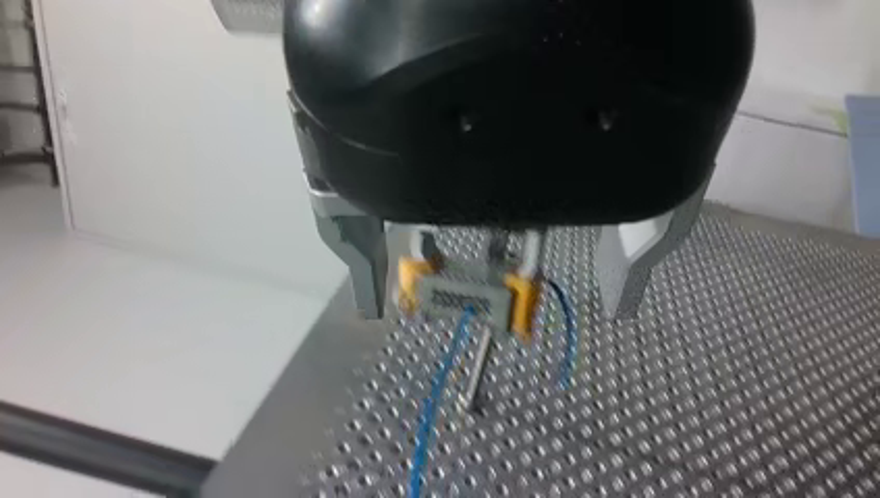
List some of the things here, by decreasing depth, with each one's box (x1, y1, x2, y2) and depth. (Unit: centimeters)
metal rod: [0, 147, 52, 166]; 189.9 cm
metal rod: [0, 102, 42, 112]; 182.1 cm
blue wire: [548, 280, 577, 388]; 50.0 cm
metal rod: [461, 328, 494, 413]; 43.7 cm
metal rod: [0, 403, 216, 498]; 39.2 cm

